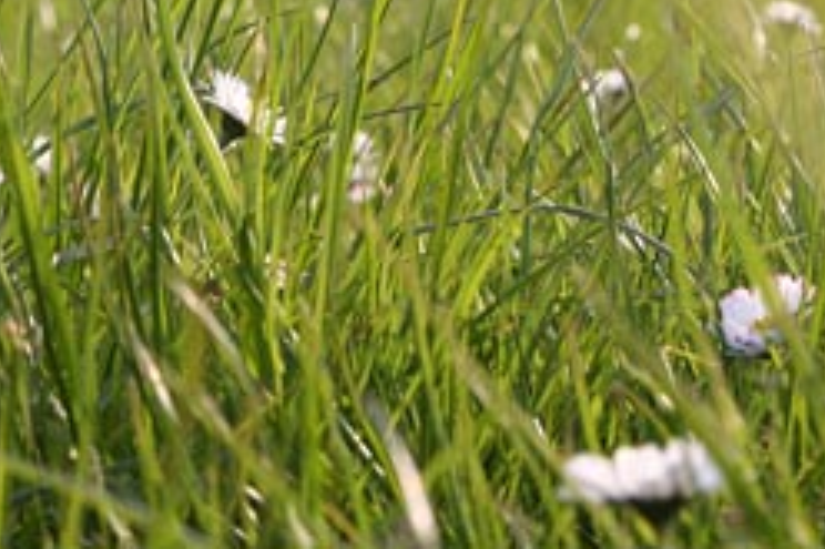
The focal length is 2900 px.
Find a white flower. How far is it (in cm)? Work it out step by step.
Location: (640, 474)
Opposite edges: (563, 480), (716, 470)
Span in pixels = sqrt((716 - 563)**2 + (480 - 470)**2) = 153 px
Actual span ~ 2.2 cm
Distance from the camera = focal length * actual span / span in pixels = 2900 * 2.2 / 153 = 41.7 cm
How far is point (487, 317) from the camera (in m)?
0.46
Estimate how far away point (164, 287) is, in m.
0.46
